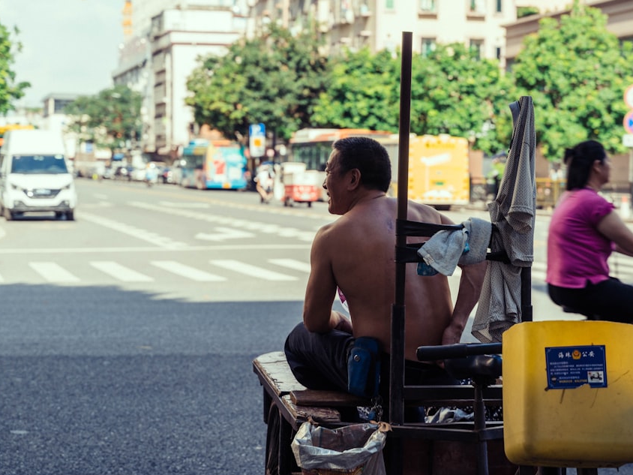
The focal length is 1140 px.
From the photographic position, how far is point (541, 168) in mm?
61230

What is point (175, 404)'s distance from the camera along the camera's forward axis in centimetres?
745

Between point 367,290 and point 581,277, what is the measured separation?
121 inches

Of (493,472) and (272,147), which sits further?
(272,147)

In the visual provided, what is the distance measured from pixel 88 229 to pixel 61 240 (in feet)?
11.9

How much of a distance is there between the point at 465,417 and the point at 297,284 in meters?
11.6

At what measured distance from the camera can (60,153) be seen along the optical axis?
3341 cm

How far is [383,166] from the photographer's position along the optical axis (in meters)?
4.14

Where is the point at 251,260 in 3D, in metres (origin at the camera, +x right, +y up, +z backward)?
(-1.13, -0.40, -19.78)

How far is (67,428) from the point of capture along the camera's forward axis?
6741mm

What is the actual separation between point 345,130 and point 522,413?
174 feet

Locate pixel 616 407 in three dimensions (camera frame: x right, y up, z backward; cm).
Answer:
(82, -46, -311)

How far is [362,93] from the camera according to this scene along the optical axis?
6010 cm

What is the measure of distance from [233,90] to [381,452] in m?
71.4

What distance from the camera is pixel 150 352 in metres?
9.60

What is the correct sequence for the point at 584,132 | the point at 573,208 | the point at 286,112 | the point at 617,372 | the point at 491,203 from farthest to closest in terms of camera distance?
the point at 286,112 → the point at 584,132 → the point at 573,208 → the point at 491,203 → the point at 617,372

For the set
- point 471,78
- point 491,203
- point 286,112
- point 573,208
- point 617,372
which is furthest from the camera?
point 286,112

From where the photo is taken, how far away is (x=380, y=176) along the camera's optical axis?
4107mm

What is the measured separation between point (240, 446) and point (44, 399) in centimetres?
188

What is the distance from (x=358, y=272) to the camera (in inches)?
156

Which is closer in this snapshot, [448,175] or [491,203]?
[491,203]

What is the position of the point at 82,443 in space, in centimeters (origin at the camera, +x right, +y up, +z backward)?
(-130, -115, -637)
